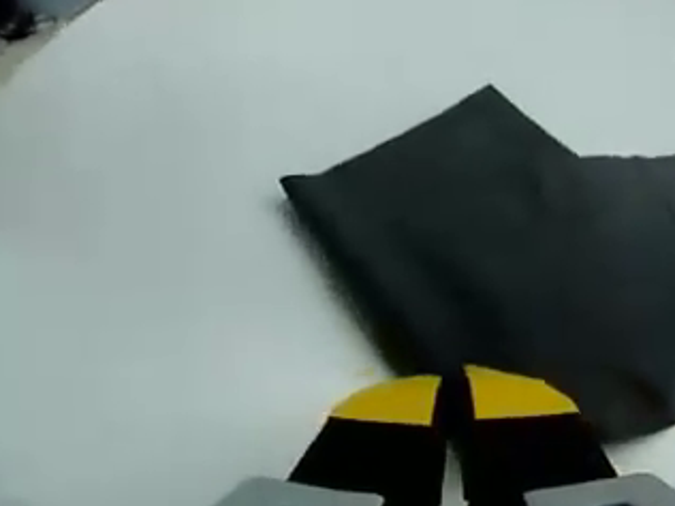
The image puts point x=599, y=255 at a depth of 16 centimetres.
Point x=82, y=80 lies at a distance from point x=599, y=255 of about 27 centimetres.
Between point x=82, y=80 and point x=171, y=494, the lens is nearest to point x=171, y=494.
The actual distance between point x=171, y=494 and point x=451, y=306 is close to 11 centimetres.
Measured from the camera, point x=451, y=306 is 14 centimetres away.
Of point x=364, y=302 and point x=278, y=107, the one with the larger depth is point x=278, y=107.
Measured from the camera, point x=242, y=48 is 23 centimetres away.
